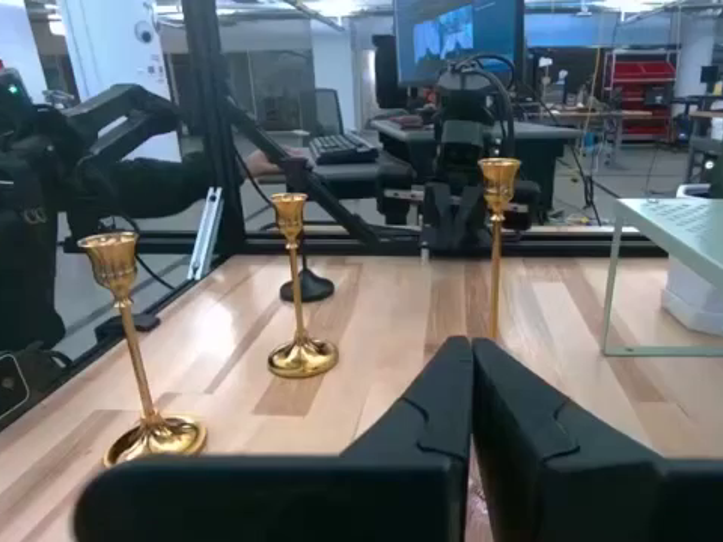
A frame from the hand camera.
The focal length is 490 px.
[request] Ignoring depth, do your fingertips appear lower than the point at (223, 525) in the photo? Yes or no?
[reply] No.
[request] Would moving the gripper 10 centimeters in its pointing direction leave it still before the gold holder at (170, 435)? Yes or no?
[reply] Yes
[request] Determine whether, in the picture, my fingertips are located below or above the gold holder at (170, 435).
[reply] In the picture, the fingertips are above the gold holder at (170, 435).
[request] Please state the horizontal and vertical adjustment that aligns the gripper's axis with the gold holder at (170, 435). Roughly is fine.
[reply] It's 20 centimeters to the left and 18 centimeters down.
